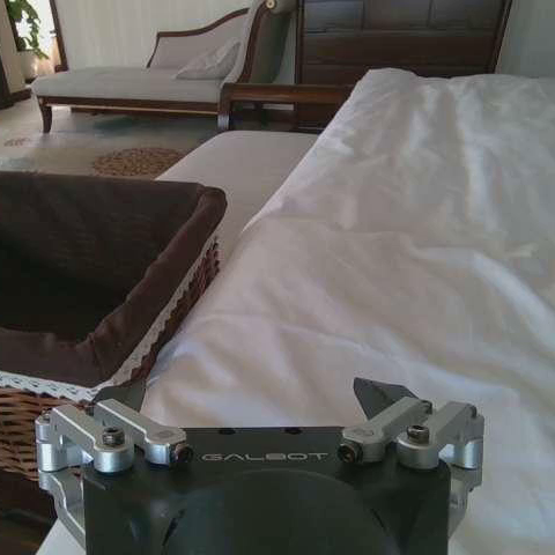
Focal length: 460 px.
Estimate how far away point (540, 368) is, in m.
0.330
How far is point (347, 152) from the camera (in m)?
0.733
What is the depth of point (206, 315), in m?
0.366
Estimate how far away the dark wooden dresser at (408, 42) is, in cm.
247.8
